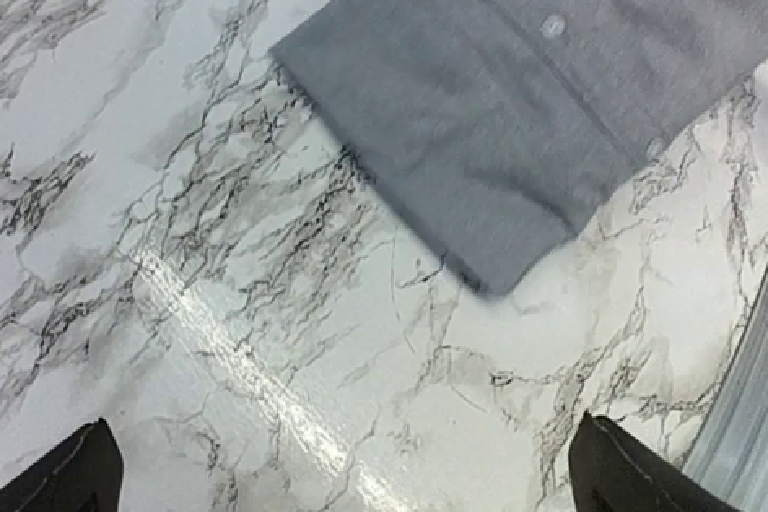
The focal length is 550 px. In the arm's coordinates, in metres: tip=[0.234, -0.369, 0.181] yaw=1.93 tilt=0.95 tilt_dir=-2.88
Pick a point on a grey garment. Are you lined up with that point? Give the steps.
Grey garment: at (501, 70)
Spot straight below the gripper: (301, 458)
Offset right in the image ≈ 0.105 m
Offset up in the image ≈ 0.194 m
Image right, in the arm's axes = (cos(yaw), sin(yaw)) = (cos(1.93), sin(1.93)) = (-0.352, 0.936)
Image up, in the arm's axes = (-sin(yaw), cos(yaw)) = (-0.936, -0.352)
Move = offset right · image right + offset up · image up = 0.105 · (-0.352, 0.936) + 0.194 · (-0.936, -0.352) = (-0.219, 0.030) m
New position = tip + move = (0.234, -0.369) + (-0.219, 0.030) = (0.015, -0.339) m
Distance to move = √((-0.219)² + 0.030²) = 0.221 m
Lined up (within 0.02 m)? 0.221 ≥ 0.02, so no
